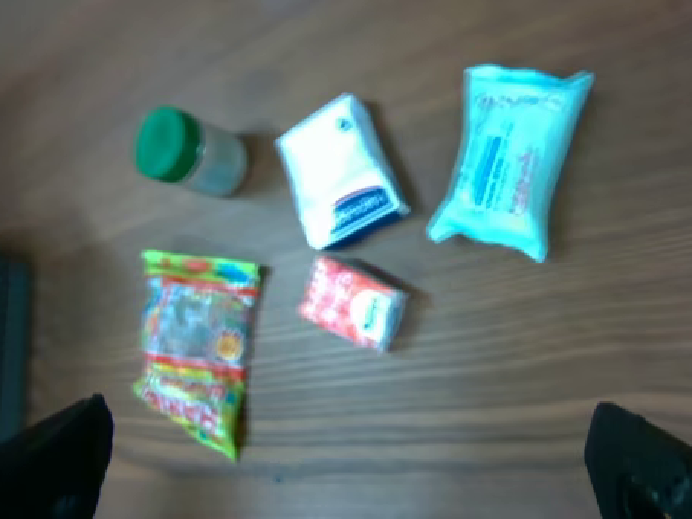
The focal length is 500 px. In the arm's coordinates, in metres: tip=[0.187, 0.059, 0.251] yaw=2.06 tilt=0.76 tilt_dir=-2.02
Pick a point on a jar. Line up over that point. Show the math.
Jar: pixel (188, 151)
Where the gripper would land: (552, 353)
Offset right in the picture ≈ -0.271 m
Offset up in the picture ≈ 0.163 m
Picture right, in the arm's axes = (cos(yaw), sin(yaw)) = (cos(2.06), sin(2.06)) = (-0.470, 0.883)
Picture up, in the arm's axes = (-sin(yaw), cos(yaw)) = (-0.883, -0.470)
Move = offset right × picture right + offset up × picture up = -0.271 × (-0.470, 0.883) + 0.163 × (-0.883, -0.470) = (-0.017, -0.316) m
Goal = tip + move = (0.187, 0.059) + (-0.017, -0.316) = (0.170, -0.257) m
Length of the move = √((-0.017)² + (-0.316)²) = 0.316 m
Lined up before moving (within 0.02 m)? 0.316 ≥ 0.02, so no
